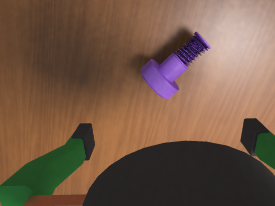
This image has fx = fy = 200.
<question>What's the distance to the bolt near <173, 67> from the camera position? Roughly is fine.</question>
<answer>170 millimetres</answer>
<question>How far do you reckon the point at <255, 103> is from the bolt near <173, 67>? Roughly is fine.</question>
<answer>107 millimetres</answer>
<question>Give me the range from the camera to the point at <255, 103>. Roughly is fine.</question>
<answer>209 millimetres</answer>
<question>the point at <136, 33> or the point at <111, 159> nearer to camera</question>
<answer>the point at <136, 33></answer>
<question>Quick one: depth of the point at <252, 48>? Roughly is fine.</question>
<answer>185 millimetres</answer>
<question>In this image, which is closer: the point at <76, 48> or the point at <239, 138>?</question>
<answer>the point at <76, 48></answer>
